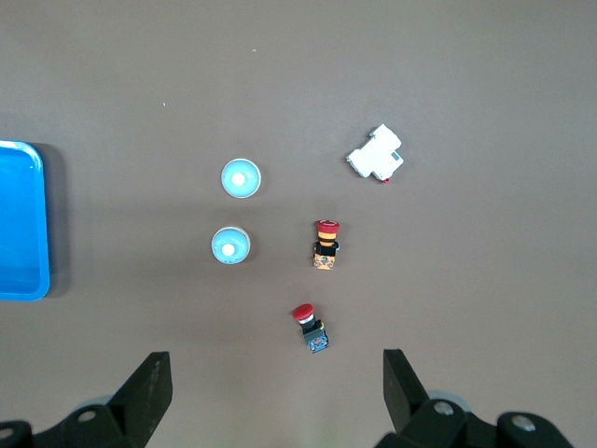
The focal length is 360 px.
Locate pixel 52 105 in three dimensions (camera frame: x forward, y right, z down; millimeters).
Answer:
(575, -399, -194)

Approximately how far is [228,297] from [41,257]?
30.9 centimetres

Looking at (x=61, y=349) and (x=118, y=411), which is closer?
(x=118, y=411)

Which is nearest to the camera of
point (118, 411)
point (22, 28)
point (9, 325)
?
point (118, 411)

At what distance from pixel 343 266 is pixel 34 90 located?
1.893ft

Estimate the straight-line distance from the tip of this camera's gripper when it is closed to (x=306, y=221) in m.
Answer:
0.451

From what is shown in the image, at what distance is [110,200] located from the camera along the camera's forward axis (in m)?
0.602

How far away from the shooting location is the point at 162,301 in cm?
63.3

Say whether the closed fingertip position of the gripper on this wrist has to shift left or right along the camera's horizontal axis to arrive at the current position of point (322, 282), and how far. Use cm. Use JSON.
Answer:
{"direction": "right", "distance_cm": 4.8}

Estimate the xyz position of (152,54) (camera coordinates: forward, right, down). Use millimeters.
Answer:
(563, -233, -269)

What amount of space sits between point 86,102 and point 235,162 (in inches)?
10.29

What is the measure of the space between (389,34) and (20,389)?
898 mm

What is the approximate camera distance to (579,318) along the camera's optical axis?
0.639 meters

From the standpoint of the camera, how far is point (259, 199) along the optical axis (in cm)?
60.3

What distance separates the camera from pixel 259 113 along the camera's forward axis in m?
0.579

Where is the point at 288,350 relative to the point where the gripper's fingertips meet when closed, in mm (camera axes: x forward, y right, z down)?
(486, -11, 165)

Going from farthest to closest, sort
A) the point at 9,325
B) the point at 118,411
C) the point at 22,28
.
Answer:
the point at 9,325
the point at 22,28
the point at 118,411

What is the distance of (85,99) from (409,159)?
533mm

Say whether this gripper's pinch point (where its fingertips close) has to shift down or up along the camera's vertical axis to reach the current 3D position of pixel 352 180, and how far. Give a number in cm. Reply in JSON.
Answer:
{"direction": "up", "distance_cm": 13.4}

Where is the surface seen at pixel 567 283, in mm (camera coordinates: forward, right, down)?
(627, 468, 101)

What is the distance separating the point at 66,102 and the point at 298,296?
495 mm

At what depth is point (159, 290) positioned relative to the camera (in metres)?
0.630

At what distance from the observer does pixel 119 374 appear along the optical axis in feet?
2.160

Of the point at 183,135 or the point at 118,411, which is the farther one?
the point at 183,135

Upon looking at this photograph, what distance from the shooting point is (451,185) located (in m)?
0.598

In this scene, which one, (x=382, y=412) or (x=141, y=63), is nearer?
(x=141, y=63)

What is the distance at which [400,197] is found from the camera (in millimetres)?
602
